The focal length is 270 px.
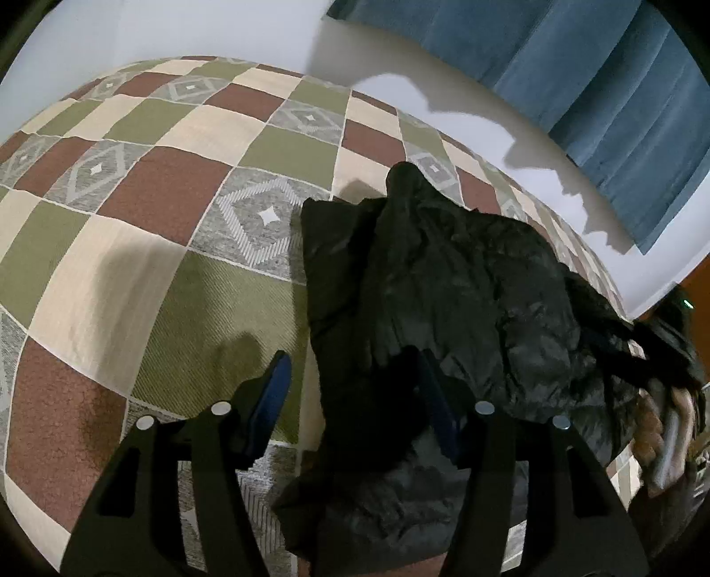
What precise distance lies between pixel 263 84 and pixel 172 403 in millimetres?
455

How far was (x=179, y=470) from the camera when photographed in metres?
0.09

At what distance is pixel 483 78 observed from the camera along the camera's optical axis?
0.39m

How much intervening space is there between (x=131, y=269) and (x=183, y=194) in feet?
0.26

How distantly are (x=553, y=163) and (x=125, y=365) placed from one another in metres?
0.99

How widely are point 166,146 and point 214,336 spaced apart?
0.21 meters

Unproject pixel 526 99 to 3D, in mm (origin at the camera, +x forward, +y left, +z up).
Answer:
(414, -385, 423)

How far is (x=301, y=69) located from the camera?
0.46 m

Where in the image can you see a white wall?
(221,26)

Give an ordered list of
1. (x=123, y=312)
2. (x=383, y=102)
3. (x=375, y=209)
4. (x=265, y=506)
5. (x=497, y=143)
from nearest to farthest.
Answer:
(x=265, y=506)
(x=123, y=312)
(x=375, y=209)
(x=383, y=102)
(x=497, y=143)

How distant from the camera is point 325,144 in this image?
298 mm

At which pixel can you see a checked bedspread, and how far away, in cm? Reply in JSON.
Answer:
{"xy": [155, 187], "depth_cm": 17.2}

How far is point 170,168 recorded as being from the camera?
0.615 feet

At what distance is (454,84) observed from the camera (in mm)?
483

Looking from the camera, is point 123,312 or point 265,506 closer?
point 265,506

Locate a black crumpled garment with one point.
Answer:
(443, 302)

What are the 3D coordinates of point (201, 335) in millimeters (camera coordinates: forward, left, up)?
(137, 88, -27)

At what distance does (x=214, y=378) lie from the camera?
0.421 feet

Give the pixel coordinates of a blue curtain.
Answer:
(577, 80)

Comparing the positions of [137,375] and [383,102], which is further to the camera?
[383,102]

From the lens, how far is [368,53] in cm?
43.2
